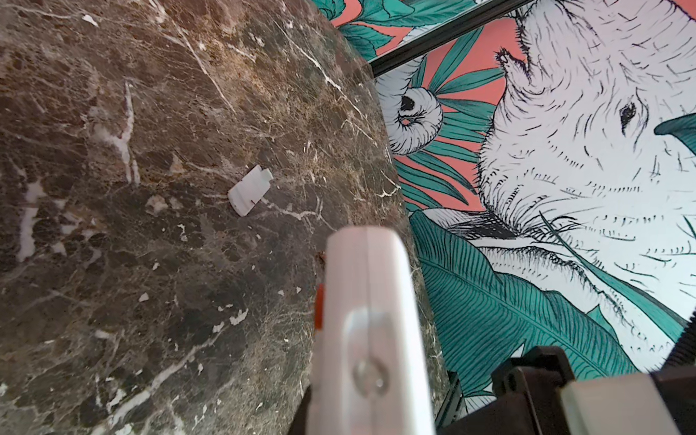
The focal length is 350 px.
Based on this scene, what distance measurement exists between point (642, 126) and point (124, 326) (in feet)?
2.84

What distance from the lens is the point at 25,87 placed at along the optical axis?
0.19 m

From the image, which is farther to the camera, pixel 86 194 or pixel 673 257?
pixel 673 257

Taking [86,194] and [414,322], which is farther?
[86,194]

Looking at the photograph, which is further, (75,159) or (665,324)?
(665,324)

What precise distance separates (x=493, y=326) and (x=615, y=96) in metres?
0.51

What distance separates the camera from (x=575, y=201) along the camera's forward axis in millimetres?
706

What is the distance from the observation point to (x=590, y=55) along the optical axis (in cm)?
70.1

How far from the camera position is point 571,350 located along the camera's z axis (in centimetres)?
70.4

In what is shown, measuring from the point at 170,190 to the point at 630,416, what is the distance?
0.887 feet

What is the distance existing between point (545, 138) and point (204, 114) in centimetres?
70.4

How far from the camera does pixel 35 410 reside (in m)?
0.17

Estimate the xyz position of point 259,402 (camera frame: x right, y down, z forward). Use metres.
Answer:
(-0.069, 0.135, 0.282)

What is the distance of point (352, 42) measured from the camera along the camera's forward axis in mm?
802

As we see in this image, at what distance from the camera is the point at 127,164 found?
23.3cm

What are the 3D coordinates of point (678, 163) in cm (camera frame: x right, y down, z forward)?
(62.1, -9.6, 63.2)

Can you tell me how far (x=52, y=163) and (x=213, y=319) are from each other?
0.442 feet

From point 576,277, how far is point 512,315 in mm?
148

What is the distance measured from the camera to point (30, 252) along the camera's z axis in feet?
0.58

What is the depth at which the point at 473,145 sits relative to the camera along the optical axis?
802 millimetres

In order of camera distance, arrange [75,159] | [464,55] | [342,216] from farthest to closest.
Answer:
[464,55]
[342,216]
[75,159]

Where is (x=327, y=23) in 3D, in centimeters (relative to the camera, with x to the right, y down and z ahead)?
(-3.8, -34.1, 64.2)

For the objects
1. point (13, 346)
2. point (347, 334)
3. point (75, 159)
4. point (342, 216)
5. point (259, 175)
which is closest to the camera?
point (347, 334)
